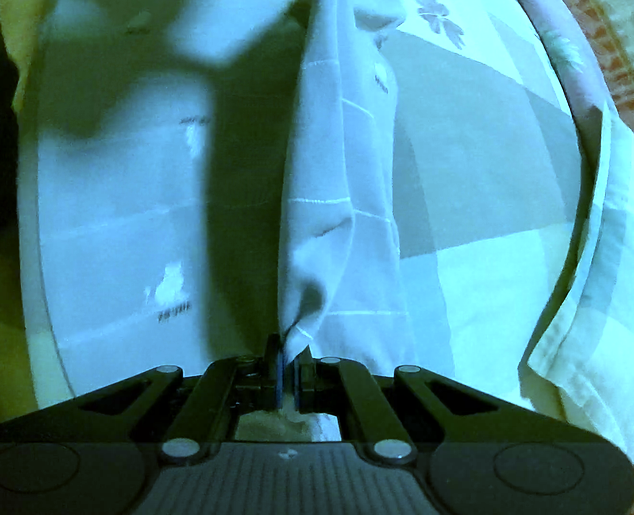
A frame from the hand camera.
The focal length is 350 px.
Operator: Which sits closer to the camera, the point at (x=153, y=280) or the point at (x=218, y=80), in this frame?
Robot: point at (x=153, y=280)
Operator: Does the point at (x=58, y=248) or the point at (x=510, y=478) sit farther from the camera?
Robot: point at (x=58, y=248)
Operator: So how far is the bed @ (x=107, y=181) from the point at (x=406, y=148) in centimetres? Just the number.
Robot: 23.4
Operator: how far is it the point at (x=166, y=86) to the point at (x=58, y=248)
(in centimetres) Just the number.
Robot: 11.7
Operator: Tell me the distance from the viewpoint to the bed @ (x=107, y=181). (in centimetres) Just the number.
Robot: 16.9
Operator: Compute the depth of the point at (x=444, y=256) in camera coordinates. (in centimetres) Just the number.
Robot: 29.8
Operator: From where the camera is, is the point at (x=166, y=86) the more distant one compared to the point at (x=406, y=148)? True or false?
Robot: False.
